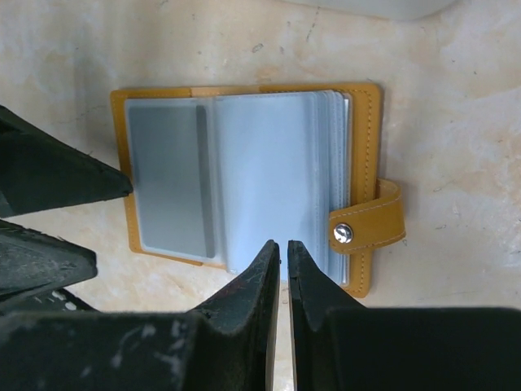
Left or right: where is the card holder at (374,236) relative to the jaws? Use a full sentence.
With respect to the fingers, the card holder at (374,236) is located on the right.
